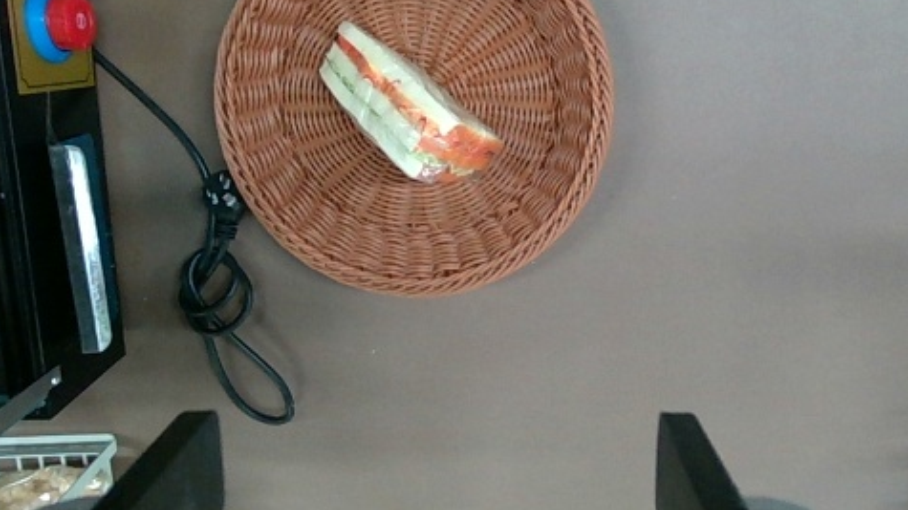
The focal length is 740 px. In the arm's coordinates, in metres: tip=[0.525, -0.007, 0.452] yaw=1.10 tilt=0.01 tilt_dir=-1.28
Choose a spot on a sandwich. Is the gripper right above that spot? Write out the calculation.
Sandwich: at (404, 102)
Going straight down, the gripper lands at: (482, 168)
Gap right in the image ~ -0.050 m
Gap up in the image ~ 0.053 m
Image right, in the arm's axes = (cos(yaw), sin(yaw)) = (cos(1.10), sin(1.10)) = (0.454, 0.891)
Image up, in the arm's axes = (-sin(yaw), cos(yaw)) = (-0.891, 0.454)
Move = gap right * image right + gap up * image up = -0.050 * (0.454, 0.891) + 0.053 * (-0.891, 0.454) = (-0.070, -0.020) m
Target = tip + move = (0.525, -0.007) + (-0.070, -0.020) = (0.455, -0.027) m
Length of the move = sqrt((-0.070)**2 + (-0.020)**2) = 0.073 m
Lined up (within 0.02 m)? 0.073 >= 0.02, so no
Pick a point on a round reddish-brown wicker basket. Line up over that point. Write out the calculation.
Round reddish-brown wicker basket: at (421, 264)
Going straight down, the gripper lands at: (482, 168)
Gap right in the image ~ -0.050 m
Gap up in the image ~ -0.080 m
Image right, in the arm's axes = (cos(yaw), sin(yaw)) = (cos(1.10), sin(1.10)) = (0.454, 0.891)
Image up, in the arm's axes = (-sin(yaw), cos(yaw)) = (-0.891, 0.454)
Move = gap right * image right + gap up * image up = -0.050 * (0.454, 0.891) + (-0.080) * (-0.891, 0.454) = (0.049, -0.081) m
Target = tip + move = (0.525, -0.007) + (0.049, -0.081) = (0.574, -0.088) m
Length of the move = sqrt(0.049**2 + (-0.081)**2) = 0.095 m
Lined up to begin with (within 0.02 m)? 0.095 >= 0.02, so no
